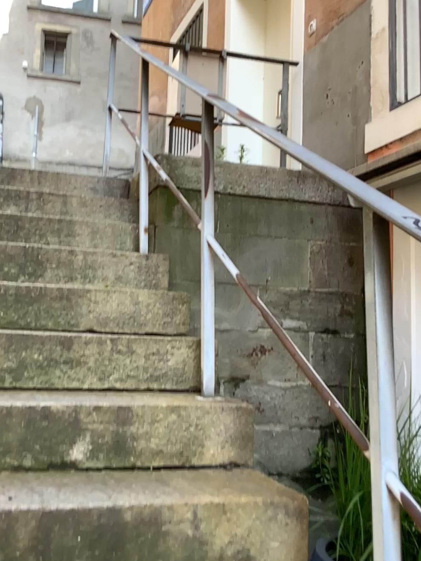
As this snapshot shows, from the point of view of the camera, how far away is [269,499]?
1.60 metres

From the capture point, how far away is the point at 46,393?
1.80m

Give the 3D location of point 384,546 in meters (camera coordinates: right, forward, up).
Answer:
(0.27, 1.09, -0.42)

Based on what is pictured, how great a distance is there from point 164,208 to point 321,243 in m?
0.80

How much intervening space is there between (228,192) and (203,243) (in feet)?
4.49

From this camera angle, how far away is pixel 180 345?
7.30 ft

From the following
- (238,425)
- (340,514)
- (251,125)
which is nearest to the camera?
(251,125)

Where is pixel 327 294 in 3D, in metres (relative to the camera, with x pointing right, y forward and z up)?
(0.57, 3.35, -0.07)

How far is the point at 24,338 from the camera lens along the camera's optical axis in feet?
6.76

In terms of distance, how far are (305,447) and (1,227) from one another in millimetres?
1705

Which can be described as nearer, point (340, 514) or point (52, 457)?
point (52, 457)

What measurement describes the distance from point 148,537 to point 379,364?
2.15ft

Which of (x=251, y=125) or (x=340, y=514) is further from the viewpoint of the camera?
(x=340, y=514)

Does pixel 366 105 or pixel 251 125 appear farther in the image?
pixel 366 105

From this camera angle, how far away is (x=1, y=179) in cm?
332

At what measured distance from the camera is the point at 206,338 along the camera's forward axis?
2.00 meters

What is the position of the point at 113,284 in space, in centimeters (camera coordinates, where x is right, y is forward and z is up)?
(-37, 260, -2)

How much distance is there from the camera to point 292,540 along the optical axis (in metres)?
1.57

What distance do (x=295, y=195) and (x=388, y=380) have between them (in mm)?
2320

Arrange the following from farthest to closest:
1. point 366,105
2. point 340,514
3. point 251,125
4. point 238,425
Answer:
point 366,105 → point 340,514 → point 238,425 → point 251,125

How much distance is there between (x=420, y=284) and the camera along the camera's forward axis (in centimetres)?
292

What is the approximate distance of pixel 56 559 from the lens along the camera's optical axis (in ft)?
4.54

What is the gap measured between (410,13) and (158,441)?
2567mm
